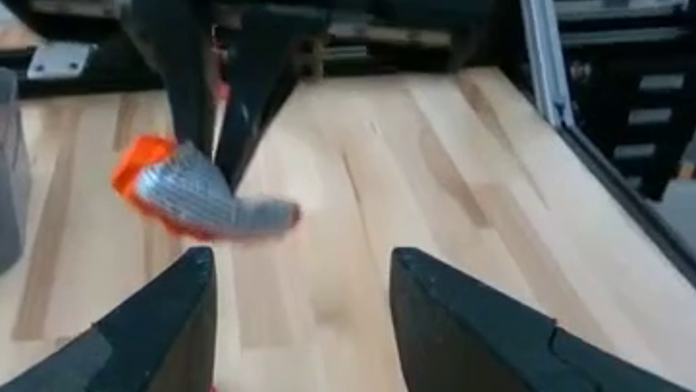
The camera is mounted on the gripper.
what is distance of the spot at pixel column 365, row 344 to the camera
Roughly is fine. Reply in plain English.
36 cm, roughly.
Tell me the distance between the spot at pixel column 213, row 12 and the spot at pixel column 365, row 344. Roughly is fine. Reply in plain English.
Close to 21 cm.
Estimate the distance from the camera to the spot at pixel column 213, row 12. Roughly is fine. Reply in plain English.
It's roughly 23 cm from the lens.
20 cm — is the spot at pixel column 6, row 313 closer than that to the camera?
No
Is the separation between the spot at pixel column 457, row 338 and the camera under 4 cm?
No
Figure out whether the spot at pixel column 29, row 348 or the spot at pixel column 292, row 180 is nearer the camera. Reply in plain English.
The nearer one is the spot at pixel column 29, row 348.
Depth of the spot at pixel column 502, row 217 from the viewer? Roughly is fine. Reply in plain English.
Its depth is about 45 cm.
